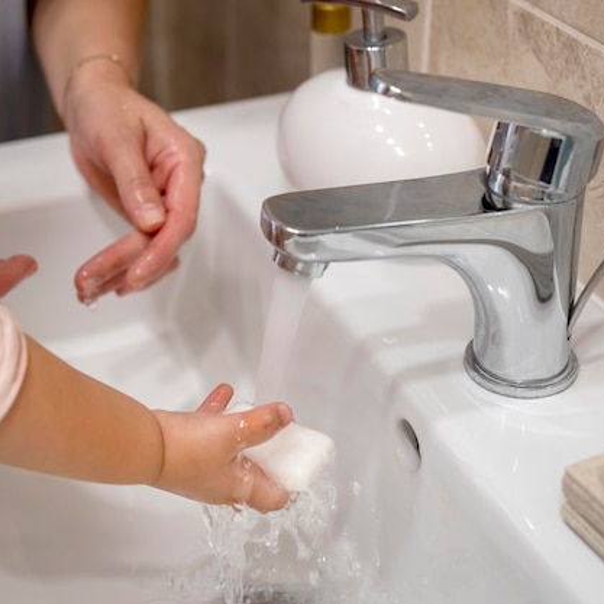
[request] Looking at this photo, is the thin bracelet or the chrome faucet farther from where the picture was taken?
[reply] thin bracelet
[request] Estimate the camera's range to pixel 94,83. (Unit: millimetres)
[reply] 1207
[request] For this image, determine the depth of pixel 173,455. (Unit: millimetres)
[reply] 894
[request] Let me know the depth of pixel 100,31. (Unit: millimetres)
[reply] 1261
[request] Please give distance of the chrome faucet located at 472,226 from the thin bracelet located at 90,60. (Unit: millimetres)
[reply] 443
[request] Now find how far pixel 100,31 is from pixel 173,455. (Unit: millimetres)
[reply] 474
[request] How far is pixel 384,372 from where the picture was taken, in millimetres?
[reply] 972
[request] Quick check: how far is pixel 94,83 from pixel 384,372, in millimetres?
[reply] 363
